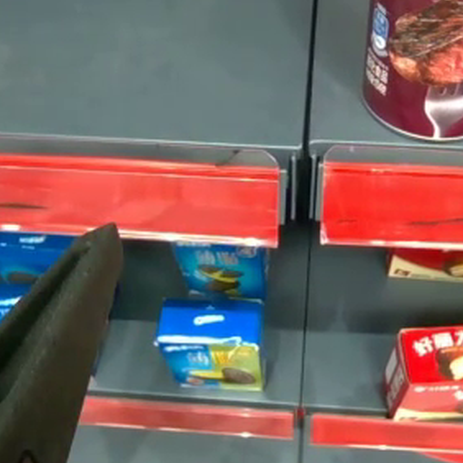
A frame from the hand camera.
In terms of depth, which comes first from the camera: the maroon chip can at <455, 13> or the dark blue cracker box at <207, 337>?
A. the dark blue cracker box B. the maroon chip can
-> B.
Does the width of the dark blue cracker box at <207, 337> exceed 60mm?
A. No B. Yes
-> B.
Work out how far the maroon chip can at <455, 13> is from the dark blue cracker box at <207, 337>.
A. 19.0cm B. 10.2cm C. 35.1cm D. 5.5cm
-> C.
